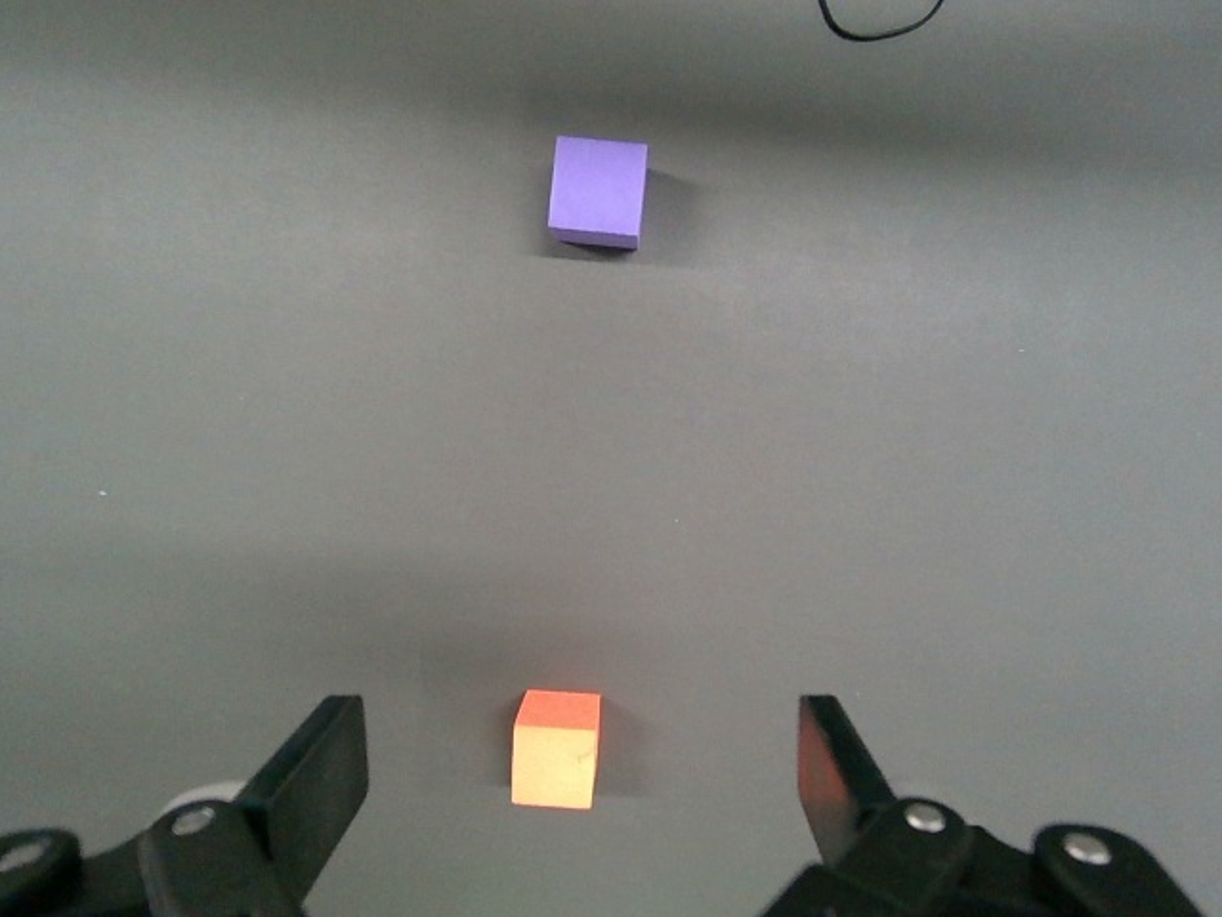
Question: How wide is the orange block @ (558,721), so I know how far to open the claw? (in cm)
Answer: about 6.0 centimeters

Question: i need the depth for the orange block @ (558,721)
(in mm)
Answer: about 551 millimeters

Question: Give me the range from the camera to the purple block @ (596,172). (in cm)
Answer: about 49.6 centimeters

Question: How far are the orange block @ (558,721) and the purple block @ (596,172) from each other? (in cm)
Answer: about 39.3 centimeters

